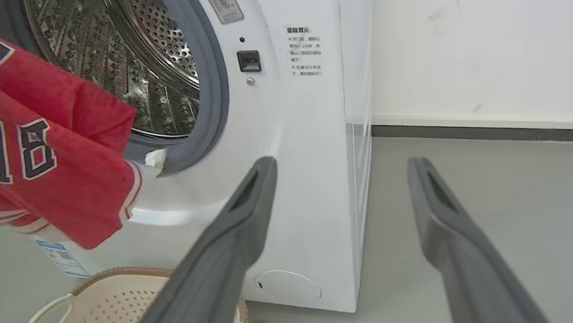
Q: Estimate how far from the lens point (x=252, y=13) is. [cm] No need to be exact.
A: 32 centimetres, roughly.
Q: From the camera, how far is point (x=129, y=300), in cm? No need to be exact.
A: 62 centimetres.
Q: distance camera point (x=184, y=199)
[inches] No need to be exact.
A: 20 inches, roughly.
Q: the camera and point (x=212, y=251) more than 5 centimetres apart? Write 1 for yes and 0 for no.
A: 1
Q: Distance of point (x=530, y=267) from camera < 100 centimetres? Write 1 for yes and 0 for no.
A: 1
